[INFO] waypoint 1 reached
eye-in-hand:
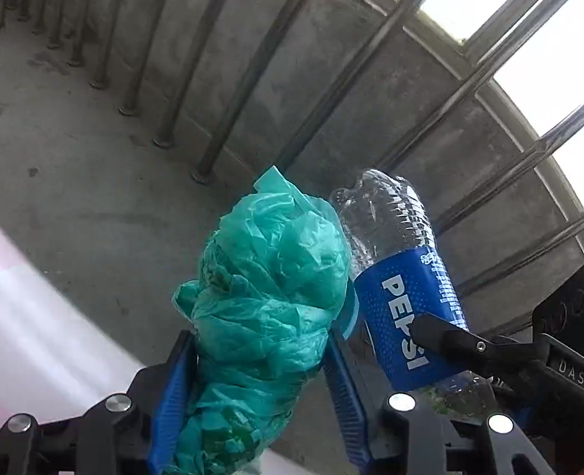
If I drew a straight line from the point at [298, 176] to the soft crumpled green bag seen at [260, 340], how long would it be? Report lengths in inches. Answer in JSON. {"result_in": 26.0}
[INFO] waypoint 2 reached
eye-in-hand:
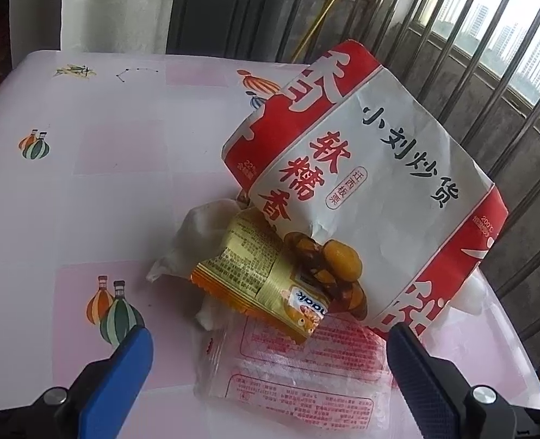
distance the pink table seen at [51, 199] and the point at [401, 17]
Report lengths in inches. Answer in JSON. {"result_in": 59.2}
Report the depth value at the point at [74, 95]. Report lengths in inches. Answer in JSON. {"result_in": 13.8}
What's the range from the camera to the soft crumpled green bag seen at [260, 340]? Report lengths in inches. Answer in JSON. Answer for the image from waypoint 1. {"result_in": 3.8}
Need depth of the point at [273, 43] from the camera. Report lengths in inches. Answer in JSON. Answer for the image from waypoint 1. {"result_in": 22.1}
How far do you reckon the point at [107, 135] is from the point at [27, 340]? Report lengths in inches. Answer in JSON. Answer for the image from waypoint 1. {"result_in": 33.0}
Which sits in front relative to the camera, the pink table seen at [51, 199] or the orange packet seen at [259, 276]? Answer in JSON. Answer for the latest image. {"result": "orange packet"}
